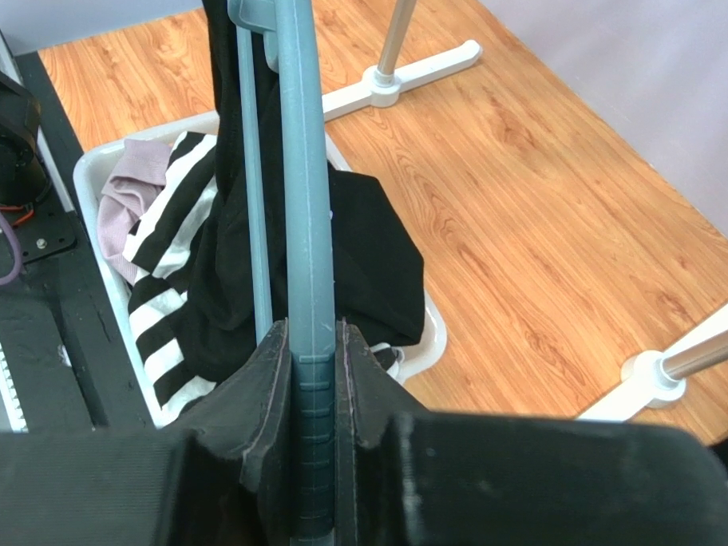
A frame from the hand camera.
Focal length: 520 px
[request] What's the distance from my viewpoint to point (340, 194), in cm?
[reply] 44.1 cm
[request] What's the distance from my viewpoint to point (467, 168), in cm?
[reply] 72.4 cm
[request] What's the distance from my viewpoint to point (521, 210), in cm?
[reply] 70.4 cm
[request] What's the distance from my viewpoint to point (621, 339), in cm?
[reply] 63.5 cm
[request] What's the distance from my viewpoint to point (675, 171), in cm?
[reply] 76.2 cm
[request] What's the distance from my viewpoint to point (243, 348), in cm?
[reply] 39.8 cm
